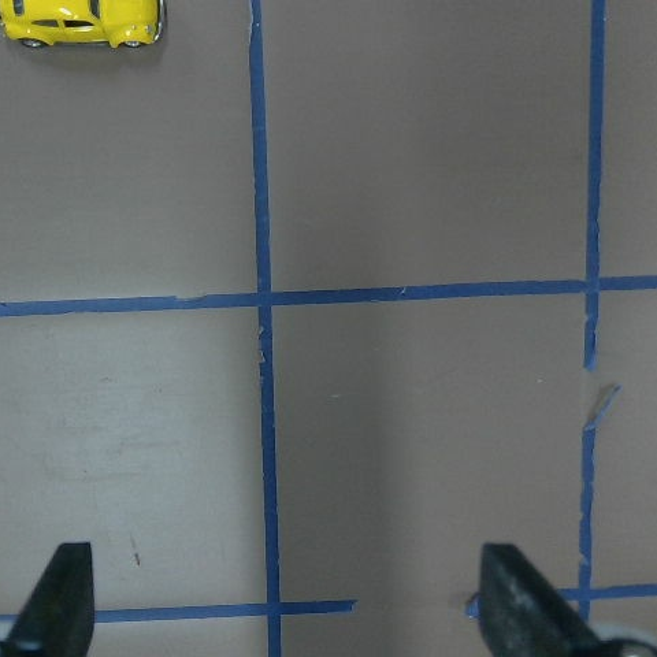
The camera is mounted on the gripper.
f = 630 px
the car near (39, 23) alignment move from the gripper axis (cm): left: 14.2 and up: 23.3
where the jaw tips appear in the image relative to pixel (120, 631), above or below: above
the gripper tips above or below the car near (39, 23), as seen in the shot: below
